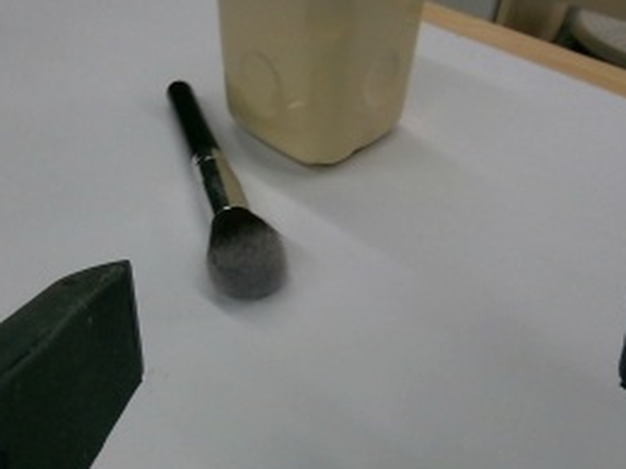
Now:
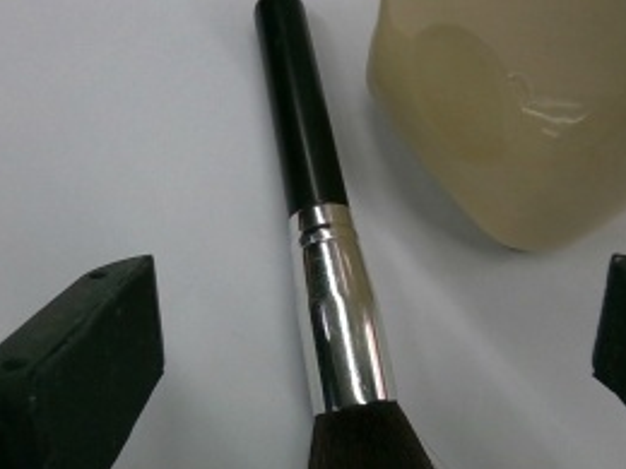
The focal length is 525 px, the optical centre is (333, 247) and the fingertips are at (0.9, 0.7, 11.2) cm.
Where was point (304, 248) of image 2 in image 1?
[199, 165]
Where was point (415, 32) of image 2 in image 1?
[237, 61]
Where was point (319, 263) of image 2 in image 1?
[206, 165]
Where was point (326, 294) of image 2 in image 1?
[212, 172]
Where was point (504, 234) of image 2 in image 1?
[309, 157]
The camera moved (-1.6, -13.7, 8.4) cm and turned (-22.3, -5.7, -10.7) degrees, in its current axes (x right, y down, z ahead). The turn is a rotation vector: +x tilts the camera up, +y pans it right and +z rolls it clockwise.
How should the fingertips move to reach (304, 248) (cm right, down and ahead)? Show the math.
Same point in image 1: (199, 165)
Lens distortion: small
With the camera's turn undone = (199, 165) rotated by (22.3, 5.7, 10.7) degrees = (278, -89)
Parallax in y = -89 − 248 = -337 px
Pixels from centre = -89 − 247 = -336 px
Depth = (focal length × move down − pixels from centre × move ahead) ÷ parallax = (525 × (-13.7) − (-336) × 8.4) ÷ (-337) = (-7192.5 − (-2822.4)) ÷ (-337) = -4370.1 ÷ (-337) = 13.0 cm
Right of the camera = (x − centre x) × depth ÷ focal length = (304 − 333) × 13.0 ÷ 525 = -0.7 cm
Down from the camera = (y − centre y) × depth ÷ focal length = (248 − 247) × 13.0 ÷ 525 = 0.0 cm
Offset = (right, down, depth) − fingertips = (-0.7, 0.0, 13.0) − (0.9, 0.7, 11.2) = (-1.6, -0.7, 1.8) cm
If I closed now, would that point be between the fingertips? no
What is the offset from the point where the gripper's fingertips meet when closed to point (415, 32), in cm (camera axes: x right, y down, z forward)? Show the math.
Same point in image 1: (237, 61)
Lens distortion: small
With the camera's turn undone = (237, 61) rotated by (22.3, 5.7, 10.7) degrees = (340, -232)
Parallax in y = -232 − 32 = -264 px
Pixels from centre = -232 − 247 = -479 px
Depth = (focal length × move down − pixels from centre × move ahead) ÷ parallax = (525 × (-13.7) − (-479) × 8.4) ÷ (-264) = (-7192.5 − (-4023.6)) ÷ (-264) = -3168.9 ÷ (-264) = 12.0 cm
Right of the camera = (x − centre x) × depth ÷ focal length = (415 − 333) × 12.0 ÷ 525 = 1.9 cm
Down from the camera = (y − centre y) × depth ÷ focal length = (32 − 247) × 12.0 ÷ 525 = -4.9 cm
Offset = (right, down, depth) − fingertips = (1.9, -4.9, 12.0) − (0.9, 0.7, 11.2) = (1.0, -5.6, 0.8) cm
If I closed now, would that point be between the fingertips? no
